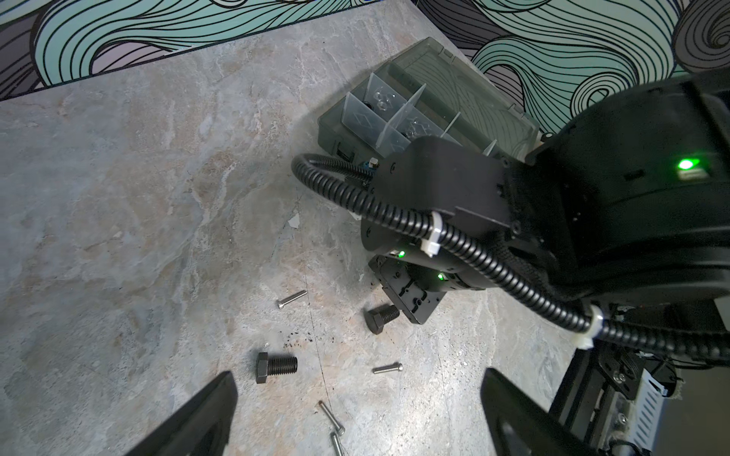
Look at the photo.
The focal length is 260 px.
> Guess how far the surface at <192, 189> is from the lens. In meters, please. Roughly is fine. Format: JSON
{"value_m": 0.32}
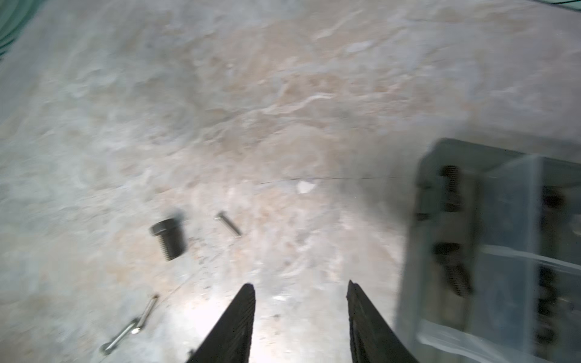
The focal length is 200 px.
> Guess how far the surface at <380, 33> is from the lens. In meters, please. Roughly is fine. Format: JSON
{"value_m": 0.26}
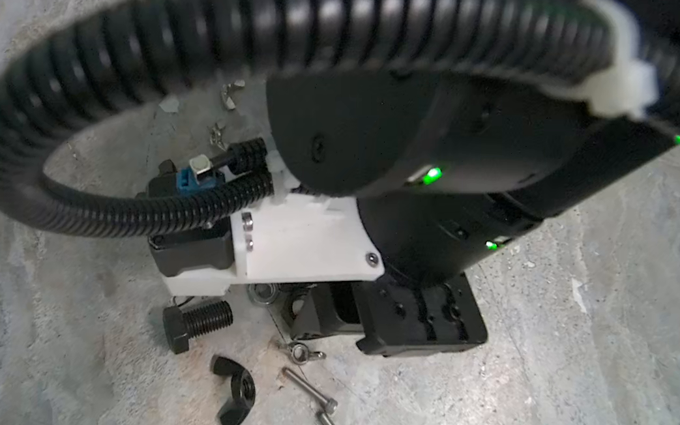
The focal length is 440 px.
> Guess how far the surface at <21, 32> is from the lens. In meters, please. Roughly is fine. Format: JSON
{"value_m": 0.31}
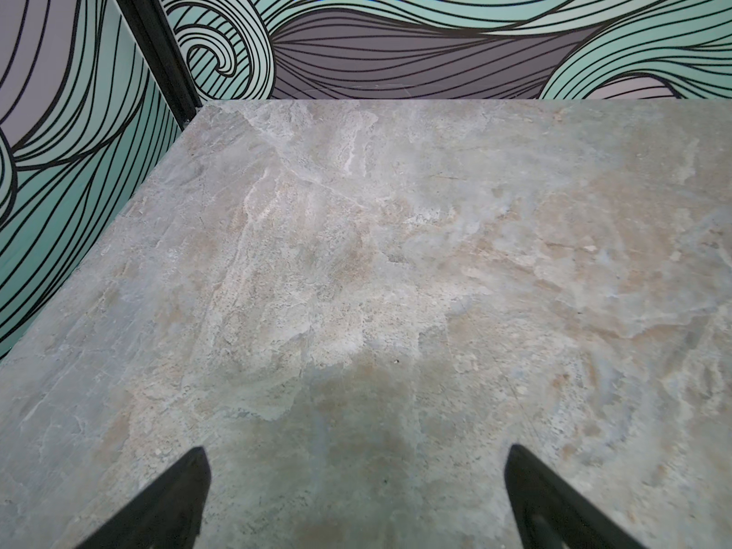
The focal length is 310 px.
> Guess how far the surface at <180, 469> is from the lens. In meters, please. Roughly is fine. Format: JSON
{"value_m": 0.08}
